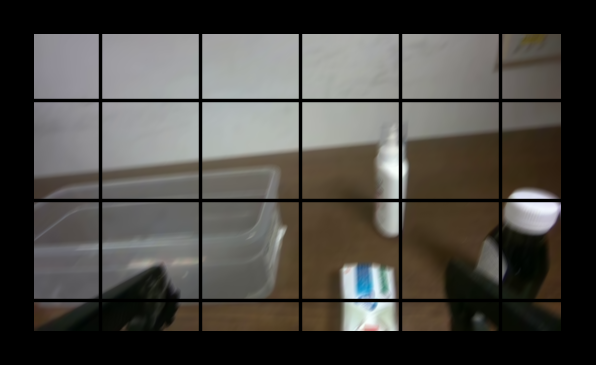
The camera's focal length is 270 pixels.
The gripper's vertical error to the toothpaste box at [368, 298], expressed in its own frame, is 12.0 centimetres down.
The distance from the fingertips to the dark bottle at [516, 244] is 20.6 centimetres.
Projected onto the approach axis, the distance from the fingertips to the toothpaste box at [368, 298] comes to 10.0 centimetres.
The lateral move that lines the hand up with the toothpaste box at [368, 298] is 6.4 centimetres to the right.
